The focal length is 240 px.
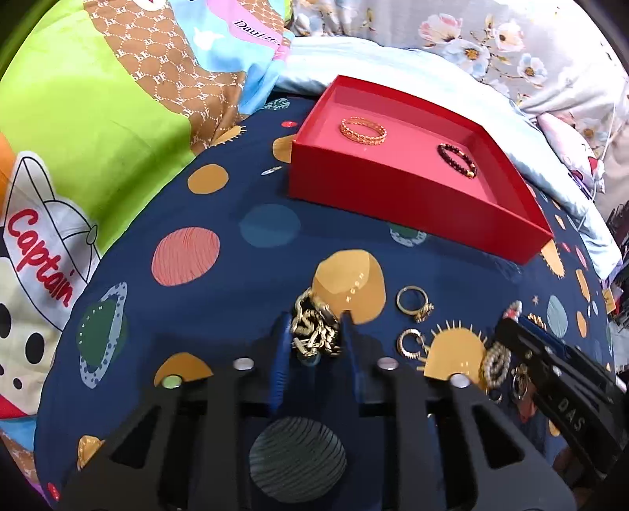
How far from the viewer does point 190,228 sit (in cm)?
15.5

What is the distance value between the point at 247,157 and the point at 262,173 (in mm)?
30

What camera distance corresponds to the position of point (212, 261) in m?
0.14

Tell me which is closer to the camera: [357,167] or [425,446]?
[425,446]

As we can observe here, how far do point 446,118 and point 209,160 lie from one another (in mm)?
336

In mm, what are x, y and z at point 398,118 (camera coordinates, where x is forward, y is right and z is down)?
(309, 127, -207)

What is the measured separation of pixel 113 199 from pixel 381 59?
2.664ft

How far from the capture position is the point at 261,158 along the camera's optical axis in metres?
0.21

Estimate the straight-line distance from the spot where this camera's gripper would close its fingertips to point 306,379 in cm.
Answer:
3.4

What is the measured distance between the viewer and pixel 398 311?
14.0 cm

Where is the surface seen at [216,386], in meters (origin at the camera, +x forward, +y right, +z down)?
(0.063, -0.031, 0.041)

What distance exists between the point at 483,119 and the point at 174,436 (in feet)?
2.08

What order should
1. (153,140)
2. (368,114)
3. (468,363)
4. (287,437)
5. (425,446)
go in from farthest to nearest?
(368,114), (153,140), (468,363), (287,437), (425,446)

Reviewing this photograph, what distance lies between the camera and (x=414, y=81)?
0.42 m

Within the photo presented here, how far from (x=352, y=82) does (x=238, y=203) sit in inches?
10.32

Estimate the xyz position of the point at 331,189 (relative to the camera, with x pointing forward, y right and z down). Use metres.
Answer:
(0.167, 0.012, -0.047)

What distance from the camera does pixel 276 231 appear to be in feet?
0.53

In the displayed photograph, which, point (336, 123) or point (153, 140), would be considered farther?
point (336, 123)

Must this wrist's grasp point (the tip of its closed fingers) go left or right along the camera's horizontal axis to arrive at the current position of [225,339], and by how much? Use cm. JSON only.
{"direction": "left", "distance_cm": 4.7}

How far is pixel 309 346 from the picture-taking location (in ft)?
0.38

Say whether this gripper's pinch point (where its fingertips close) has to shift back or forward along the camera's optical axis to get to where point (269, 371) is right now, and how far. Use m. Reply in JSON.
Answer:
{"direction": "back", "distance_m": 0.056}

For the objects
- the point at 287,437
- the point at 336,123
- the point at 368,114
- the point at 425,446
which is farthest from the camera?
the point at 368,114

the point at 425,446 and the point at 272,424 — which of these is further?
the point at 272,424

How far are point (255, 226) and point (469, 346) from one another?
0.17 meters

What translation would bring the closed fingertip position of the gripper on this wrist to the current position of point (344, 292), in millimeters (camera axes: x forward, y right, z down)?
(11, 18, -13)

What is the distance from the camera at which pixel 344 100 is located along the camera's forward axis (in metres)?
0.30

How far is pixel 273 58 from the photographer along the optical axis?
1.013 ft
